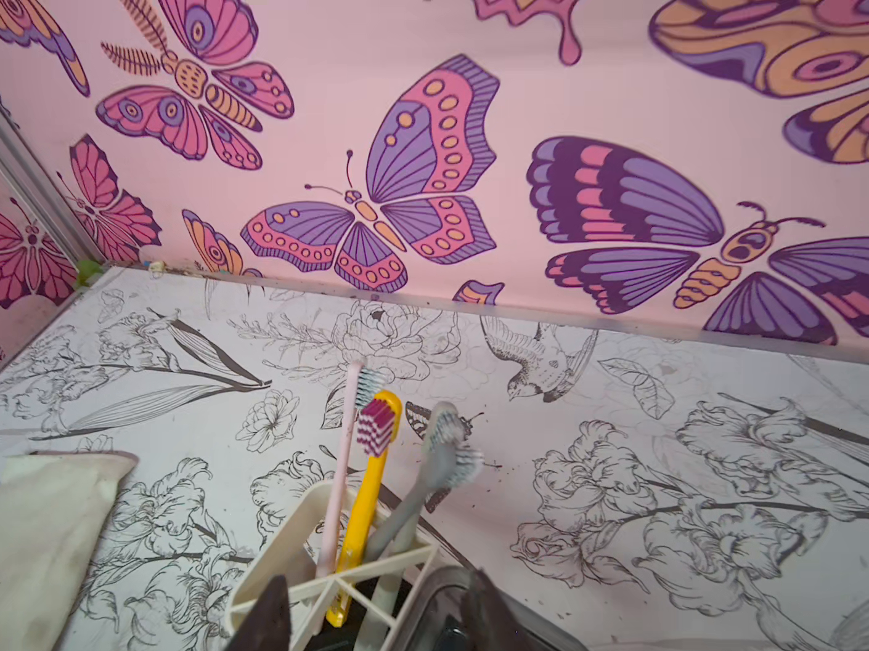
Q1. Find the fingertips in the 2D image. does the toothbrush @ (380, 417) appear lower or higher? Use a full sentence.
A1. The toothbrush @ (380, 417) is higher in the 2D image.

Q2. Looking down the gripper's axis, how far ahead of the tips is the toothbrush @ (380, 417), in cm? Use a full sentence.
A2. The approach-axis offset between the TCP and the toothbrush @ (380, 417) is 7.3 cm.

